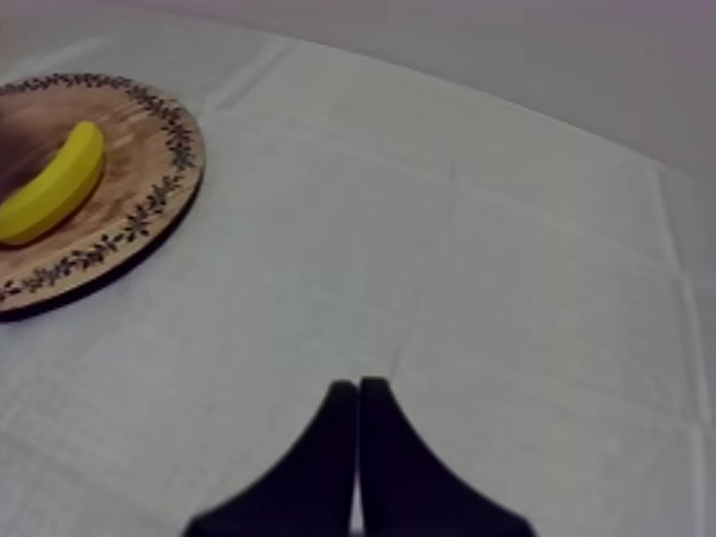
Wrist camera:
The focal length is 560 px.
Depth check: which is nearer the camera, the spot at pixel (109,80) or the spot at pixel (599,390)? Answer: the spot at pixel (599,390)
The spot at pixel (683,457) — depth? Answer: 12.0 in
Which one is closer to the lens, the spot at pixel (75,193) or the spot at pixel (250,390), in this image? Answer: the spot at pixel (250,390)
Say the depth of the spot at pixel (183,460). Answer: 10.0 in
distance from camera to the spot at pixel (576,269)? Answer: 16.4 in
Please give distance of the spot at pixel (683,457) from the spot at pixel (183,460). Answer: 12.1 in
